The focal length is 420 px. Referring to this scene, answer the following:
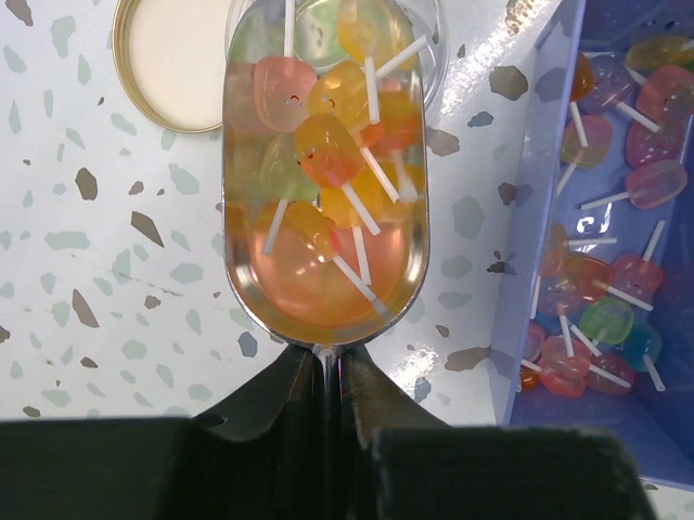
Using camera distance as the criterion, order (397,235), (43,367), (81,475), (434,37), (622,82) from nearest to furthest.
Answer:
(81,475) < (397,235) < (622,82) < (434,37) < (43,367)

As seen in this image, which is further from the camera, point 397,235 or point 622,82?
point 622,82

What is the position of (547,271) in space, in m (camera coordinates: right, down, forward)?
(0.089, 0.004, 0.193)

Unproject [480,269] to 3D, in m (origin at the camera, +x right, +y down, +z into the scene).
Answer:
(0.065, 0.003, 0.218)

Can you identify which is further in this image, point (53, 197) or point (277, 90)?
point (53, 197)

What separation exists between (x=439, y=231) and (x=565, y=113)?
0.305ft

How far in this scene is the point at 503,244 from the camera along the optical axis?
0.213 meters

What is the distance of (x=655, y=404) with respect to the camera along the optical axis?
183 mm

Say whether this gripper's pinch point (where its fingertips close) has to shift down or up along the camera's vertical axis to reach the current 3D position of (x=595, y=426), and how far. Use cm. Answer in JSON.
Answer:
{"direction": "down", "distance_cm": 4.5}

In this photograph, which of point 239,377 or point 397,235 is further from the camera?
point 239,377

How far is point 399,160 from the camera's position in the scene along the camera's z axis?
123 mm

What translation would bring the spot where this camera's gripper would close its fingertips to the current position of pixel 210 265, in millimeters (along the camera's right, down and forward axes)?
(-75, -23, 96)

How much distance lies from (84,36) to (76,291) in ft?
0.493

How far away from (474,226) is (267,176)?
12.5 cm

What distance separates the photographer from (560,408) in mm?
189

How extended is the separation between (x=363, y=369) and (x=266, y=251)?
4.6cm

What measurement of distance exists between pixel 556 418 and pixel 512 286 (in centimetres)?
6.1

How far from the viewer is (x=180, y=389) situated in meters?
0.265

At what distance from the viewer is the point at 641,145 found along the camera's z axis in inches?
7.22

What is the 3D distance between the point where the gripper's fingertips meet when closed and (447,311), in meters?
0.096

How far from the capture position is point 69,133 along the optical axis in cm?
24.5

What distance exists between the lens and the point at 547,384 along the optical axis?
20.1cm

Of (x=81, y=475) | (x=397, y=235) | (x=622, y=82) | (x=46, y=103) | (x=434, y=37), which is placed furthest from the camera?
(x=46, y=103)

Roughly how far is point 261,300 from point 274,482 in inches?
2.82

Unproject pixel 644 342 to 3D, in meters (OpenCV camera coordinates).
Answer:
(0.131, 0.036, 0.188)

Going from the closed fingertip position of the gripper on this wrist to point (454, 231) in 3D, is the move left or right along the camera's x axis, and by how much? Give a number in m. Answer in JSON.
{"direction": "right", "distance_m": 0.060}

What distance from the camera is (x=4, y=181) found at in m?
0.259
